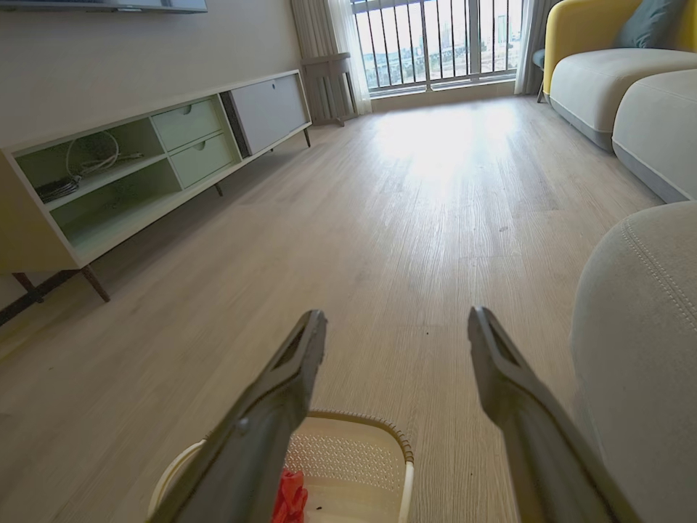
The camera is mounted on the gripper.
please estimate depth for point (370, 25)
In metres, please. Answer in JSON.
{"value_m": 3.448}
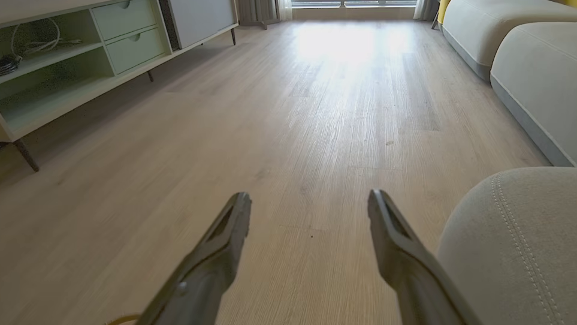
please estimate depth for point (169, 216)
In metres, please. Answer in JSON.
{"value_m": 0.891}
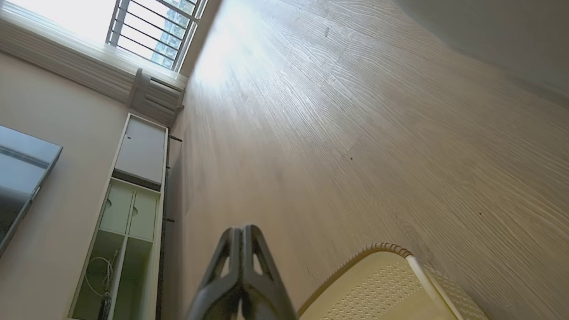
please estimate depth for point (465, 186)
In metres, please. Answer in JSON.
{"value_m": 0.538}
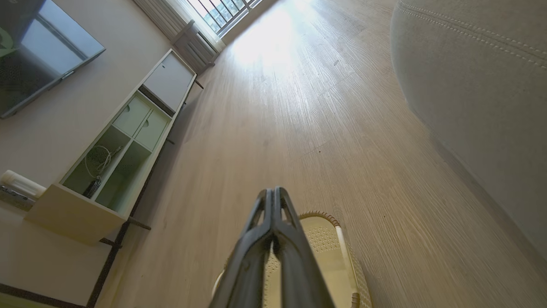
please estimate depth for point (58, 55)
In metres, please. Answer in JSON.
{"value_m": 1.649}
